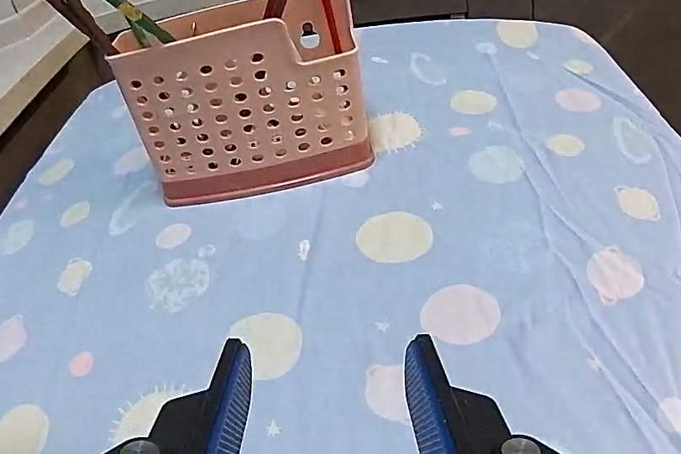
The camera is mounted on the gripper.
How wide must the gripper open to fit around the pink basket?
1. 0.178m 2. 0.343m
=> 1
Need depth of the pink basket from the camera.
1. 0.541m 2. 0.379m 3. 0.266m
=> 2
